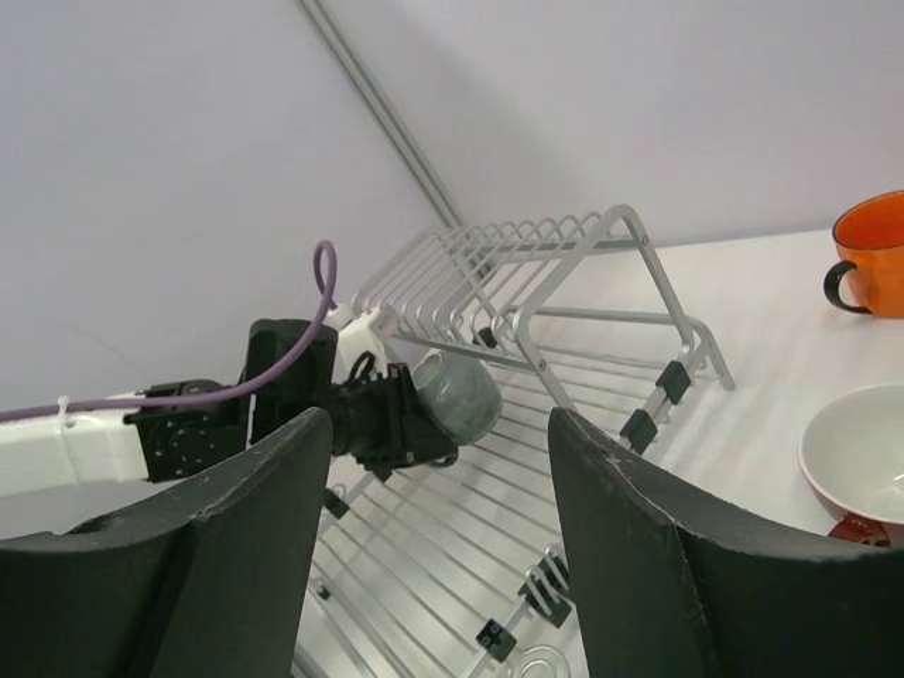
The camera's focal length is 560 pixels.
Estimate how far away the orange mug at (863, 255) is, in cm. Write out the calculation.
Actual span ~ 10.5 cm
Edges: (863, 202), (863, 312)
Span in the image = 312 - 202 = 110 px
Distance from the camera = focal length * actual span / span in the image = 560 * 10.5 / 110 = 53.5 cm
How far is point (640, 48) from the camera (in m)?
0.641
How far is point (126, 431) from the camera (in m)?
0.399
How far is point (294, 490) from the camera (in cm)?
11.3
